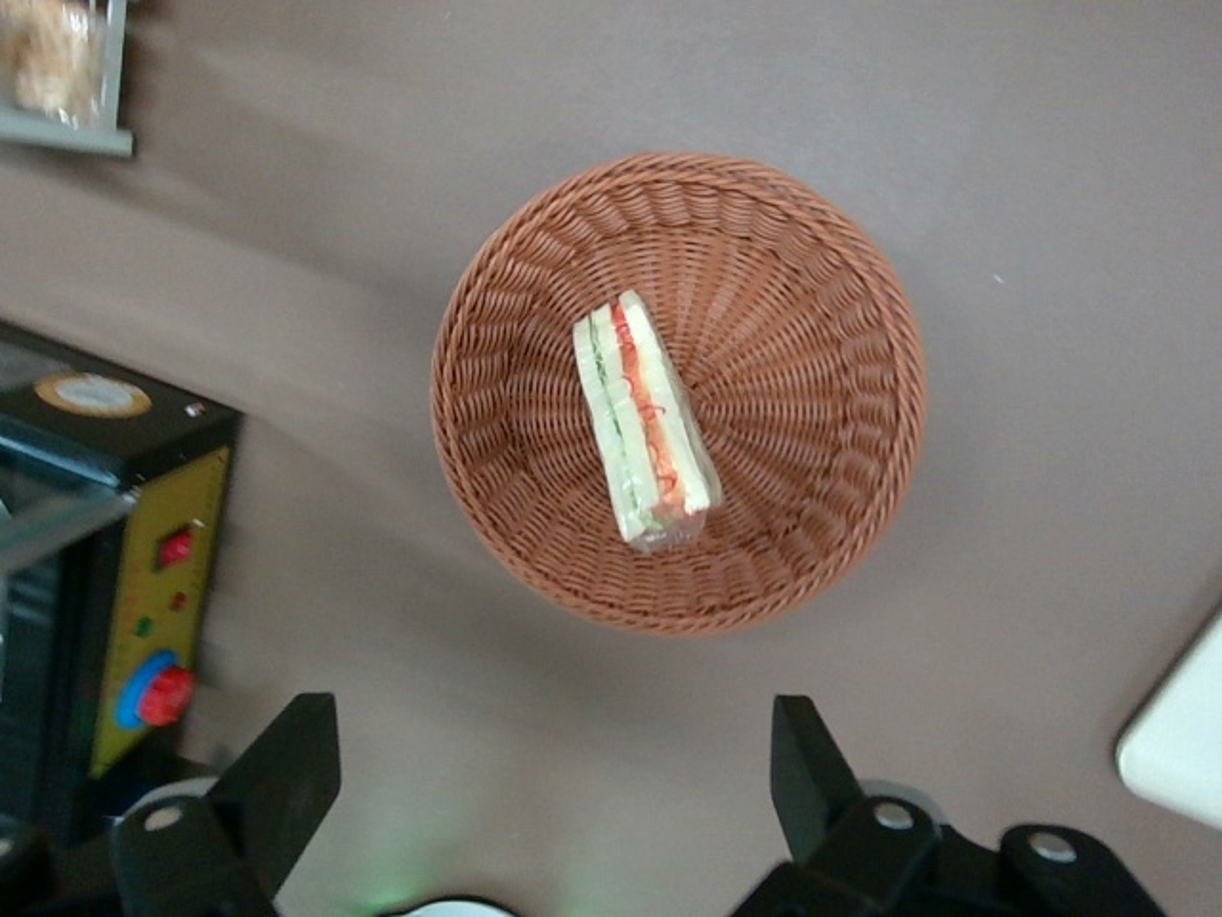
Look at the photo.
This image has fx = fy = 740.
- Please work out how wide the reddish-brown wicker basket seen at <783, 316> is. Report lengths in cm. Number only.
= 29.2
